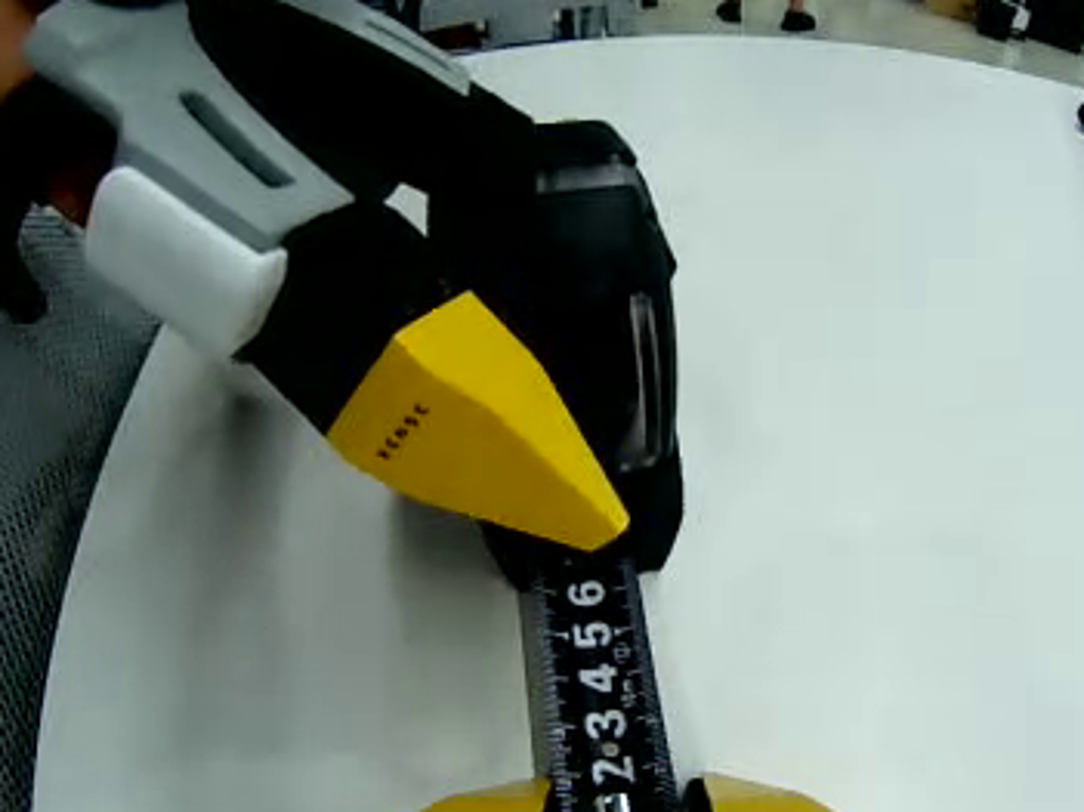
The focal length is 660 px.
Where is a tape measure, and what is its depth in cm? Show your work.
Pixel: (591, 671)
Endpoints: (537, 729), (659, 706)
Span in pixels = sqrt((659 - 537)^2 + (729 - 706)^2) = 124 px
Physical span: about 2.4 cm
Depth = focal length * physical span / span in pixels = 660 * 2.4 / 124 = 12.8 cm
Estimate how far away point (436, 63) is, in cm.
14.3
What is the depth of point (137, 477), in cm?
17.8
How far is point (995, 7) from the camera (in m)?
2.885
